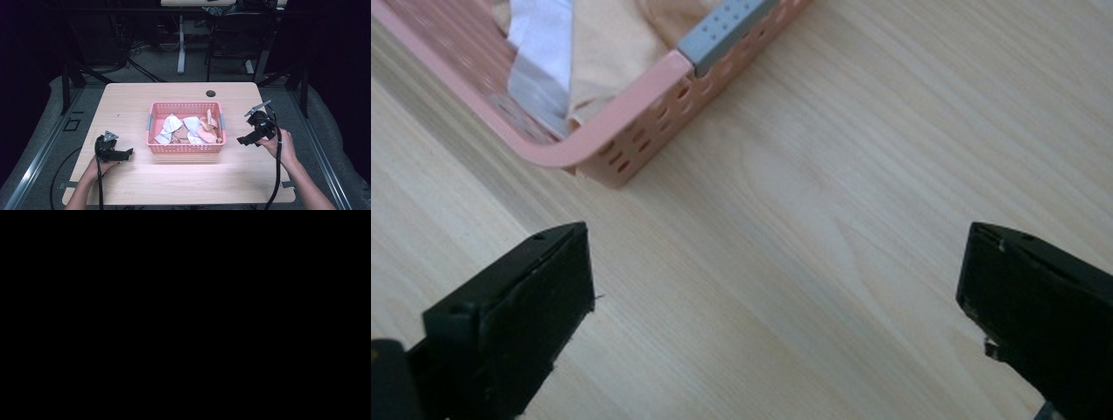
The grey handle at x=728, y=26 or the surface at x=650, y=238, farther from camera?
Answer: the surface at x=650, y=238
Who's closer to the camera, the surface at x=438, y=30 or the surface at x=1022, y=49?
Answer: the surface at x=438, y=30
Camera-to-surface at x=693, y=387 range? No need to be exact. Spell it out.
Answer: twenty centimetres
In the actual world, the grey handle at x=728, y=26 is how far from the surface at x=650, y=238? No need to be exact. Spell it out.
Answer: twelve centimetres
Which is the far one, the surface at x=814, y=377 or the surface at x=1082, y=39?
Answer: the surface at x=1082, y=39
